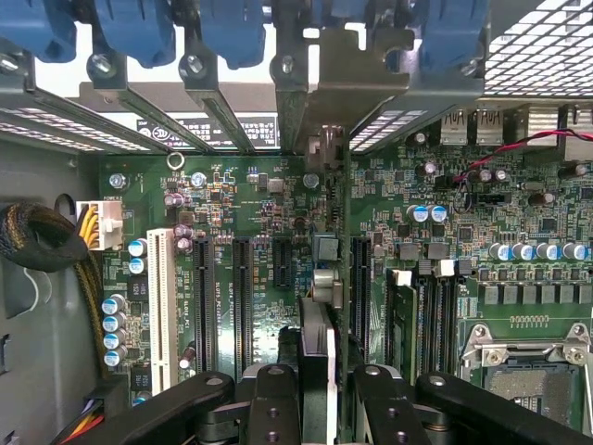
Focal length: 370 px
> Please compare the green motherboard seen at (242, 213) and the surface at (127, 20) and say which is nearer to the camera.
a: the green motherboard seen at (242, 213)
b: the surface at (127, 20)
b
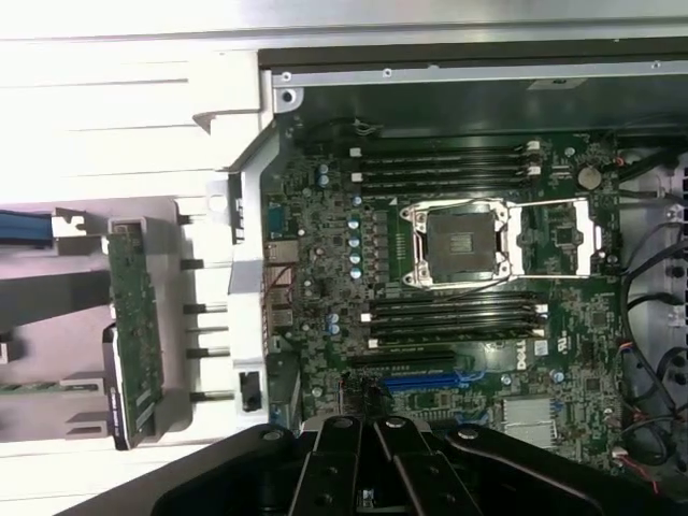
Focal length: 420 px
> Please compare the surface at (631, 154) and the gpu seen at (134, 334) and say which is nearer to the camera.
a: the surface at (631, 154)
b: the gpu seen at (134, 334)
b
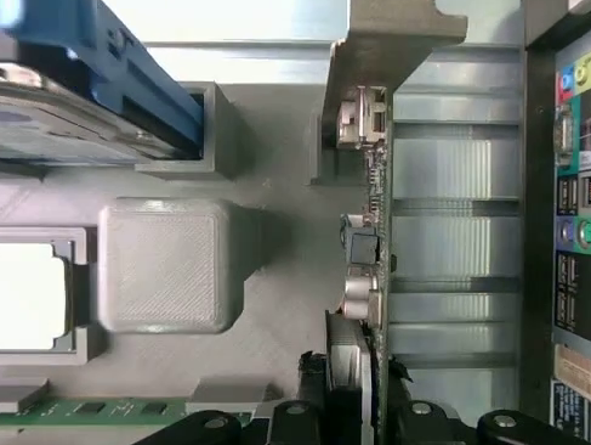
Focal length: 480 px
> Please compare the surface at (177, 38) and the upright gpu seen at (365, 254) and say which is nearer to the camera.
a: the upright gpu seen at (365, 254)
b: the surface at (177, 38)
a
